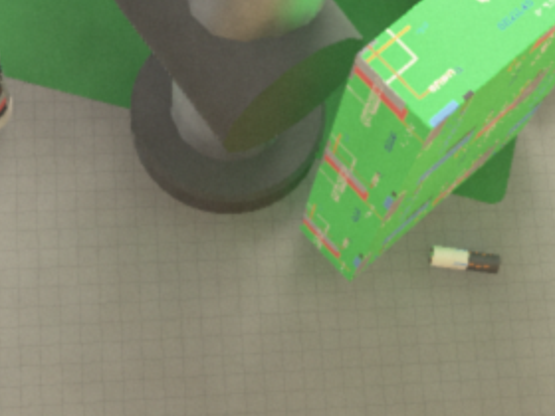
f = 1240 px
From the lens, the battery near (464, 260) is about 89.8cm away.
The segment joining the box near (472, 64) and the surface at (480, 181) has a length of 30.5cm.
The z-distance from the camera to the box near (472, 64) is 63.7cm.
